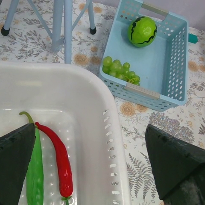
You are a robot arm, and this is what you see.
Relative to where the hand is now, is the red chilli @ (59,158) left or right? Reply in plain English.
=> To center on the red chilli @ (59,158), the arm must translate left.
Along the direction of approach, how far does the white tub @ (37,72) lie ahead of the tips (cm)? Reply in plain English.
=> The approach depth from the fingertips to the white tub @ (37,72) is about 15.8 centimeters.
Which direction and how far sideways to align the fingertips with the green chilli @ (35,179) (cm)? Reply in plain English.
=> Taken left-right from the claw, the green chilli @ (35,179) is located 9.9 centimeters to the left.
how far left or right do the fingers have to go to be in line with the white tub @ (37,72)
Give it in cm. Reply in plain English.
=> The arm's lateral step to align the jaws with the white tub @ (37,72) is 8.8 centimeters to the left.
